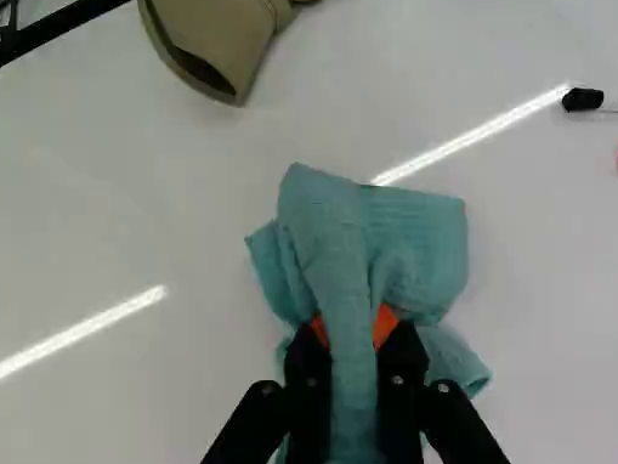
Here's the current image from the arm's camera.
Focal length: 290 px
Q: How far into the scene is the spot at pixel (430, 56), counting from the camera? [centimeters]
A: I'd estimate 27.6 centimeters.
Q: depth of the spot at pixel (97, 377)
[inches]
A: About 9.1 inches.
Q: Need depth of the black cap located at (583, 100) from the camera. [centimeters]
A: Roughly 22.9 centimeters.
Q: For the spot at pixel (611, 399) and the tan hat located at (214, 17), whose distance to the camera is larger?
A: I think the tan hat located at (214, 17).
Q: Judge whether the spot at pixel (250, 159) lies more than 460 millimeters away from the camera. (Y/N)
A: N
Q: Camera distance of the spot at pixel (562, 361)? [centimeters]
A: The depth is 18.0 centimeters.
